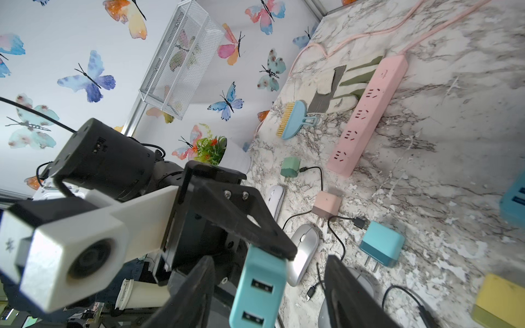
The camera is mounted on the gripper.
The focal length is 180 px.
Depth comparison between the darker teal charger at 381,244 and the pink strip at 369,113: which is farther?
Probably the pink strip.
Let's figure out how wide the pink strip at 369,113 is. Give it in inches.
Something like 1.9 in.
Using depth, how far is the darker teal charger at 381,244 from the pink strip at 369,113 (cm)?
About 21.0 cm apart.
